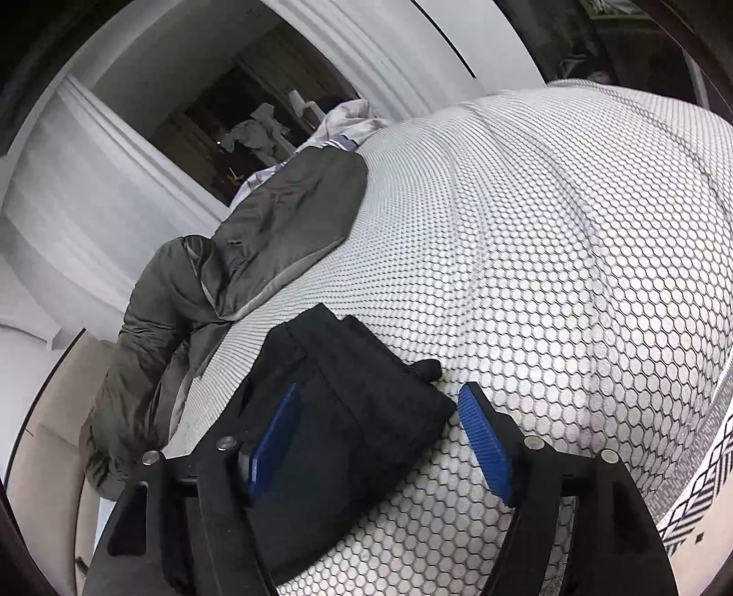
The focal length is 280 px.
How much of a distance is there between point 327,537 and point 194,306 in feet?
2.52

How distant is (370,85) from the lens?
1329mm

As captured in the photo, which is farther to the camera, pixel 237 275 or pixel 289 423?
pixel 237 275

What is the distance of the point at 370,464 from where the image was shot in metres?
0.17

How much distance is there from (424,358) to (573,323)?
11.6 centimetres

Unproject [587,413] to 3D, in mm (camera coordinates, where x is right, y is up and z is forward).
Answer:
(109, -51, 108)

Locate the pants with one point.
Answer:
[348, 413]

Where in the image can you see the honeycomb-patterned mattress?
(550, 275)

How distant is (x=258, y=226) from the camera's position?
0.80 meters

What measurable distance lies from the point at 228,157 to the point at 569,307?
4286 mm

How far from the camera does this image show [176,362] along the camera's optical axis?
72.4 centimetres

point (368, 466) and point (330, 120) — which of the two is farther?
point (330, 120)

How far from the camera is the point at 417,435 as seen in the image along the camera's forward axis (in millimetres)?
162

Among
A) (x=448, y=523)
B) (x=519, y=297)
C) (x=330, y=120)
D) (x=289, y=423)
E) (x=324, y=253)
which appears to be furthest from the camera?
(x=330, y=120)

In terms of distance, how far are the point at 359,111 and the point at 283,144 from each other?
2.77 metres

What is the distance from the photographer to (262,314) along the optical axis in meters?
0.57

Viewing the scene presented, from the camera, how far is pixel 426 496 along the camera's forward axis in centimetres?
14.5

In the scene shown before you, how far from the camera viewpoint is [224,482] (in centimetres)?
5.4

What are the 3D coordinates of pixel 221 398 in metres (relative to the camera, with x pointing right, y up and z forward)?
(-0.305, -0.164, 0.471)
